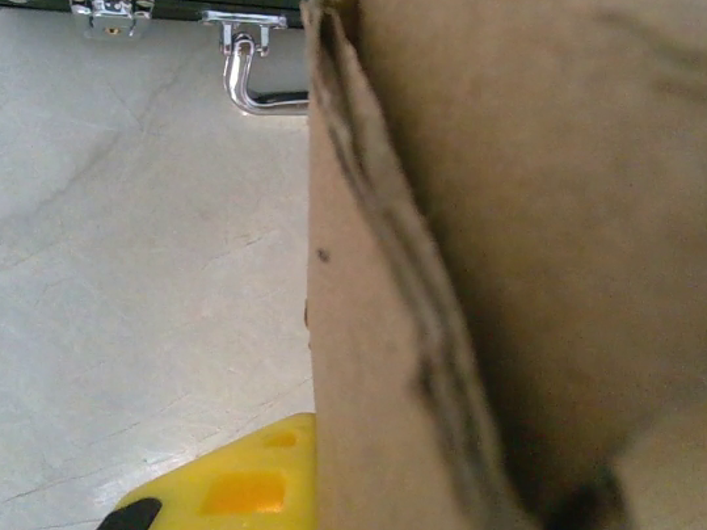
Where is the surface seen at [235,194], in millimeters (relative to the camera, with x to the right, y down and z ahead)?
(-56, -33, 239)

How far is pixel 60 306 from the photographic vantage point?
0.709 feet

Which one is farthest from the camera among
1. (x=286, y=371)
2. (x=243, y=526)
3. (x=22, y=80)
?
(x=286, y=371)

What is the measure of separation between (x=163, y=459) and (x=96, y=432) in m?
0.035

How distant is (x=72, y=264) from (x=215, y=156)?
0.078 meters

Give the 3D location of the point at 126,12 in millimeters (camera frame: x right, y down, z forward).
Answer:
(-77, -86, 168)

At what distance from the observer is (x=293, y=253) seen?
0.257 m

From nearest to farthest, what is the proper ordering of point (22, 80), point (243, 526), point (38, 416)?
point (243, 526)
point (22, 80)
point (38, 416)

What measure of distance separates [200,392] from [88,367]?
5.2 centimetres

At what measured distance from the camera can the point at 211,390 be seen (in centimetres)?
25.2

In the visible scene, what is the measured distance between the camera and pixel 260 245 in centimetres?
24.9

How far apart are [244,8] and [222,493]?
6.81 inches

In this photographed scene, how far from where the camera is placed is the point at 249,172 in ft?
0.789

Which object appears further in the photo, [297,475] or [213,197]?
[213,197]

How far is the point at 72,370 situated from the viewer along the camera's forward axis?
0.223 meters

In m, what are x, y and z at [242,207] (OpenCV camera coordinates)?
(-0.053, -0.027, 0.242)

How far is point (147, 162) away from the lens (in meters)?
0.220

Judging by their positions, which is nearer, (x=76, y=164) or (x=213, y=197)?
(x=76, y=164)

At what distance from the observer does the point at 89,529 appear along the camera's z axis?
239 millimetres

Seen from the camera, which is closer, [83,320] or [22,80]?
[22,80]

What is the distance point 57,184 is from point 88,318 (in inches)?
2.34

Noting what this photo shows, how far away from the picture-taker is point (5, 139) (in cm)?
19.6

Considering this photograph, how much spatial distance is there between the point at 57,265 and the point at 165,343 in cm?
5.9
